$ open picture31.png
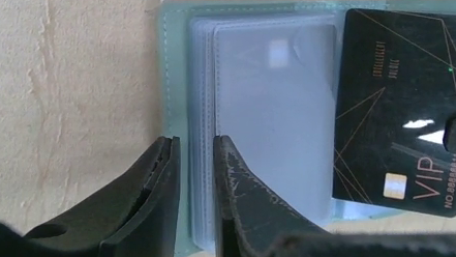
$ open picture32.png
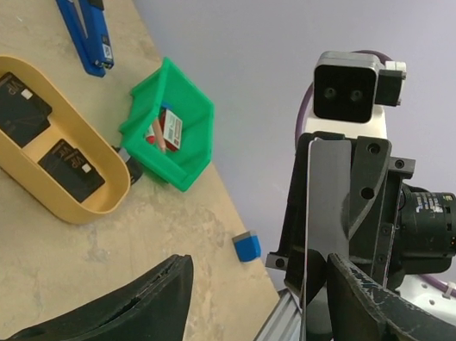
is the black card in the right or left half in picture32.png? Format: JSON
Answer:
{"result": "left"}
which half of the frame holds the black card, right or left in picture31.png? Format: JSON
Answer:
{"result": "right"}
